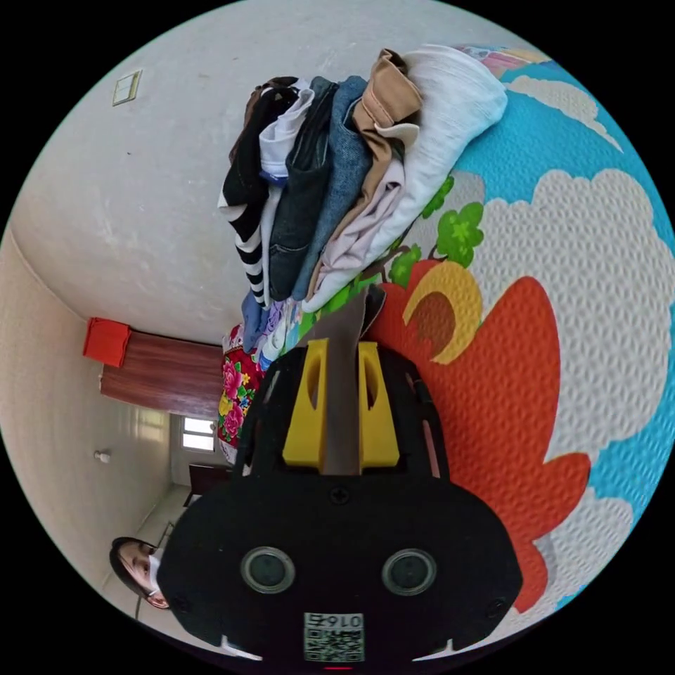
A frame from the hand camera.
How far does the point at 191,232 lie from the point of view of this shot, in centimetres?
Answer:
Depth: 53.3 centimetres.
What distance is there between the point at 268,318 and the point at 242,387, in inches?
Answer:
Just about 23.9 inches.
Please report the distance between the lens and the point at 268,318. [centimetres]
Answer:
I'd estimate 74.3 centimetres.
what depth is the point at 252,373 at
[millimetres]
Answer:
The point at 252,373 sits about 1098 millimetres away.
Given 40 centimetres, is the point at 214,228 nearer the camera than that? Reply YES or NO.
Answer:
NO
